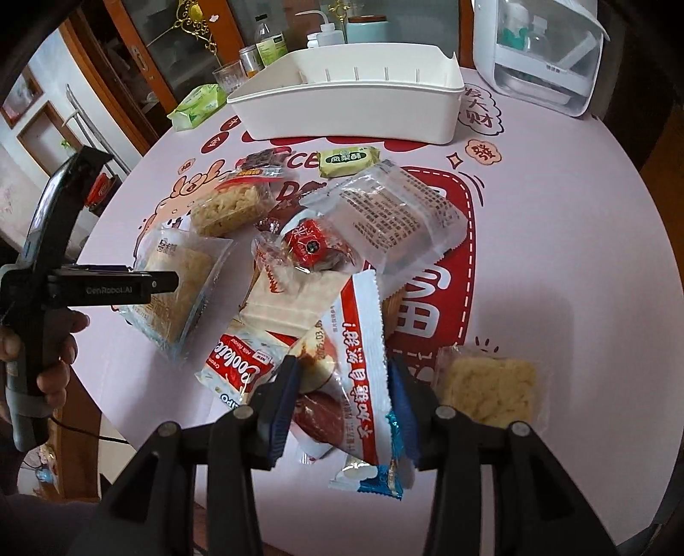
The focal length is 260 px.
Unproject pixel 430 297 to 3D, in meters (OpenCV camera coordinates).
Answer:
(0.070, 0.003, 0.203)

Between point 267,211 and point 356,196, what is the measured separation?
0.349 ft

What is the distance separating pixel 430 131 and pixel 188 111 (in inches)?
21.29

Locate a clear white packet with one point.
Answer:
[397,218]

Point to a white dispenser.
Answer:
(543, 51)

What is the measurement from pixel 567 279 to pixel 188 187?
0.504m

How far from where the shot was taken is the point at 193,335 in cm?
22.5

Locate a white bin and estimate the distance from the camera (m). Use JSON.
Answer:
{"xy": [351, 109], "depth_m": 0.255}

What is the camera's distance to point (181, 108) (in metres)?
0.410

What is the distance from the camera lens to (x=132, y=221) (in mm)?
338

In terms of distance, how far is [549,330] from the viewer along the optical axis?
0.564 feet

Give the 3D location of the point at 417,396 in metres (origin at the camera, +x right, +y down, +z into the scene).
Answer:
(0.025, 0.035, 0.082)

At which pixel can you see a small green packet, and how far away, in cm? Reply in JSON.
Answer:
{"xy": [349, 160], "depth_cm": 25.8}

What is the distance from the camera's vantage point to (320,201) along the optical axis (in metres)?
0.220

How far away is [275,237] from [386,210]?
0.339 ft

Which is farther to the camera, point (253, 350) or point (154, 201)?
point (154, 201)

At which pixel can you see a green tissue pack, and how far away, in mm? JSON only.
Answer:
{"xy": [198, 104], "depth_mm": 431}

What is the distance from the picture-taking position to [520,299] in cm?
18.8

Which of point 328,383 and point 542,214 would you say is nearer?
point 328,383

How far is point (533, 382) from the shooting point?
13.3 centimetres

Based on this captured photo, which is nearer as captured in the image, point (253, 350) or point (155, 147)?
point (253, 350)

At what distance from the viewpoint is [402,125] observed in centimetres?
26.1
